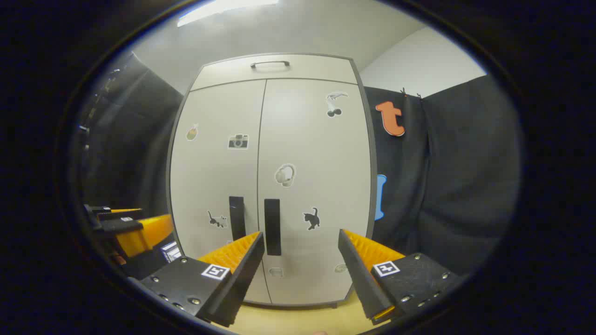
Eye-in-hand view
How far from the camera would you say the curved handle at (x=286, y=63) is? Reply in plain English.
The curved handle at (x=286, y=63) is at a depth of 341 millimeters.
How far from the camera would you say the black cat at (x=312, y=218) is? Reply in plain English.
The black cat at (x=312, y=218) is at a depth of 289 millimeters.
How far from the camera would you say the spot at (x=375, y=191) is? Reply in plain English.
The spot at (x=375, y=191) is at a depth of 294 millimeters.
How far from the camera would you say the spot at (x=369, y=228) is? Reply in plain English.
The spot at (x=369, y=228) is at a depth of 286 millimeters.
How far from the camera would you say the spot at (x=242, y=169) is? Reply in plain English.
The spot at (x=242, y=169) is at a depth of 297 millimeters.
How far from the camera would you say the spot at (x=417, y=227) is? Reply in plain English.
The spot at (x=417, y=227) is at a depth of 657 millimeters.
